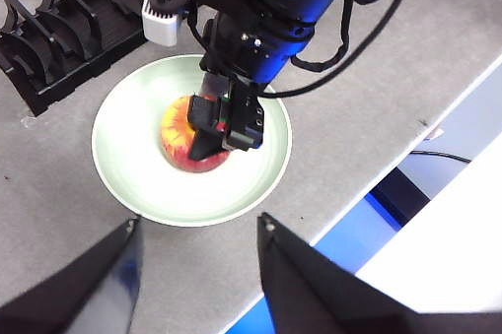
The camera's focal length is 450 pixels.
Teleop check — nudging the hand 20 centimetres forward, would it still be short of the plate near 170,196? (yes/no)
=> Yes.
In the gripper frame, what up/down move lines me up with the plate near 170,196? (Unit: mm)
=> The up/down move of the end effector in its own frame that lines it up with the plate near 170,196 is 137 millimetres down.
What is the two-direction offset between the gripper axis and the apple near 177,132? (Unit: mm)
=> Move the gripper 24 millimetres left and 73 millimetres down.
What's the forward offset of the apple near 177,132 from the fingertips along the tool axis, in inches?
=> About 12 inches, forward only.
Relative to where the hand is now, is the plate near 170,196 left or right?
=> Hmm, left.
